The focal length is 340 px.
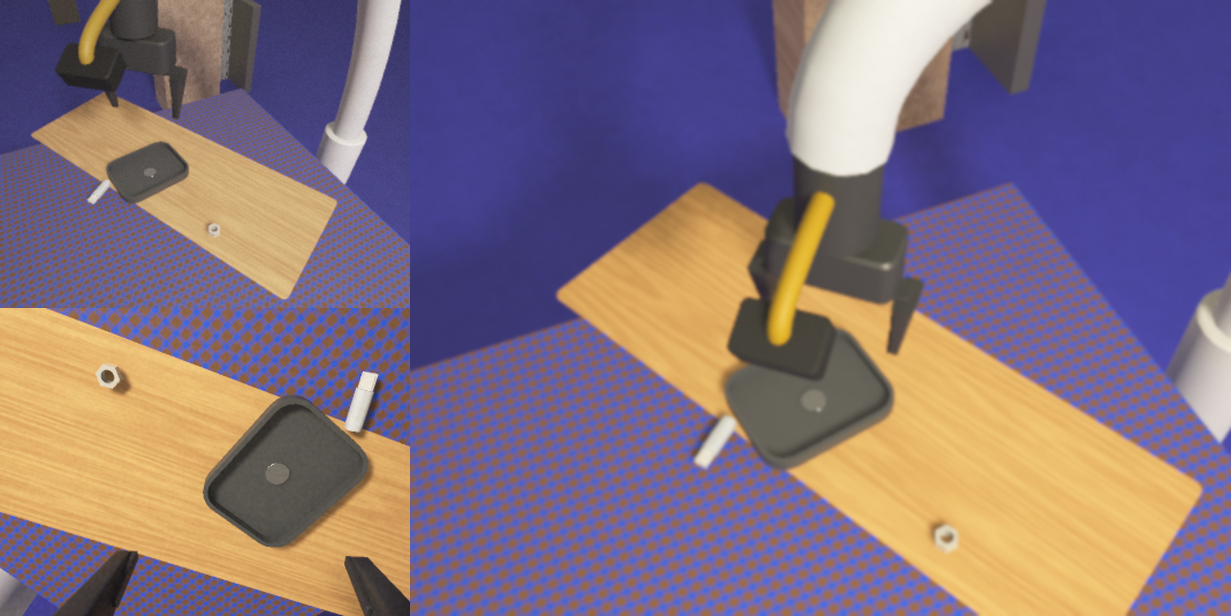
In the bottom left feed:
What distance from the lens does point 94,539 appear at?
0.403m

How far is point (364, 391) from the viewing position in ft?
0.961

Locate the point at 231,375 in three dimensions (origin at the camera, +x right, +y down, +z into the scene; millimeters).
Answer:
(24, -80, 312)

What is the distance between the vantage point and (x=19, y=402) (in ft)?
1.114

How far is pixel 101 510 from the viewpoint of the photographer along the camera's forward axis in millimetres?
385

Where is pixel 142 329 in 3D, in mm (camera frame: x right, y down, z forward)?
(-55, -117, 302)

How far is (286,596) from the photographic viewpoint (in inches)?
16.45

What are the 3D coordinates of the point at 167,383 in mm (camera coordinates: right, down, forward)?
(-35, -73, 320)

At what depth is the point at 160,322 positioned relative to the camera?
0.980ft

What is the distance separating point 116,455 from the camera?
355mm

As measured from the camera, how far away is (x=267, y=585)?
41.2 cm

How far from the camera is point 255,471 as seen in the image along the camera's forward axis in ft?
1.136
